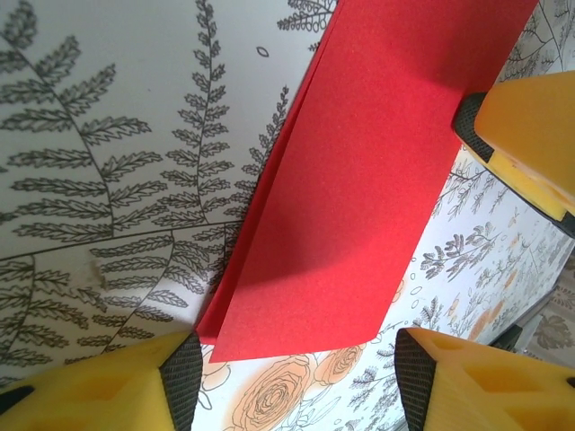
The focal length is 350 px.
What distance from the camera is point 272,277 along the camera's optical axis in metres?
0.102

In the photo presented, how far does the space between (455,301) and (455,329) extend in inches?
1.72

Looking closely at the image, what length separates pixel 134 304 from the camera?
7.7cm

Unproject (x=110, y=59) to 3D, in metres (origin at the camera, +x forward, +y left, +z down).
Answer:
(0.056, 0.029, -0.026)

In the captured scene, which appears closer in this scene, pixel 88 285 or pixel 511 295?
pixel 88 285

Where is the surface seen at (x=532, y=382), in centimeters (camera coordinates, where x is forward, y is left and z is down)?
(6.3, -4.4, 3.0)

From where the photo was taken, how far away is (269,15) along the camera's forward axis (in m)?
0.071

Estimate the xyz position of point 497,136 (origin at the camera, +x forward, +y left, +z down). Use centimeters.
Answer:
(9.8, -5.8, -2.3)

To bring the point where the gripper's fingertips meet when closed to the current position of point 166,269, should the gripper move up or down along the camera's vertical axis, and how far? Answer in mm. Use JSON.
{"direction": "up", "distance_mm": 22}

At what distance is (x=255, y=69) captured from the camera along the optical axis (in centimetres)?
7.4

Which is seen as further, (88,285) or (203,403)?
(203,403)

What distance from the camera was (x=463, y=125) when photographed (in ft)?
0.439

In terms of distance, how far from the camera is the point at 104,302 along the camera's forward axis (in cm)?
7.3

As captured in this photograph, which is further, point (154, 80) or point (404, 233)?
point (404, 233)

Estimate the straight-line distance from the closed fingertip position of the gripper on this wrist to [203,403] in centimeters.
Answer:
3.9

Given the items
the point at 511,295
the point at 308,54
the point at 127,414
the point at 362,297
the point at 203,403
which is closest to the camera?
the point at 127,414

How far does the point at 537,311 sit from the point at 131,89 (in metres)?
0.655

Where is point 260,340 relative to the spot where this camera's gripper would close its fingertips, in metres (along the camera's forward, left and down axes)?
(0.016, 0.011, 0.005)

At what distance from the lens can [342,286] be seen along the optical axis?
0.419ft

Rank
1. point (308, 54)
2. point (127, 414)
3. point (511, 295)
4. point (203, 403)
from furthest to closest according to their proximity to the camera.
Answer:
1. point (511, 295)
2. point (203, 403)
3. point (308, 54)
4. point (127, 414)

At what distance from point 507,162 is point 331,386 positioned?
0.402ft

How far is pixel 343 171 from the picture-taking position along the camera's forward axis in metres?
0.104

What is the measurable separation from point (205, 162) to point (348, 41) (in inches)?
1.85

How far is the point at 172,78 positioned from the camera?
0.064 meters

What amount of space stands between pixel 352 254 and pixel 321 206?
2.9cm

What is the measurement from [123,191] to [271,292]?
53mm

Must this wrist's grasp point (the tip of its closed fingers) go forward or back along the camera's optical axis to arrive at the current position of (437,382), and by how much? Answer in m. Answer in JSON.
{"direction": "back", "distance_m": 0.026}
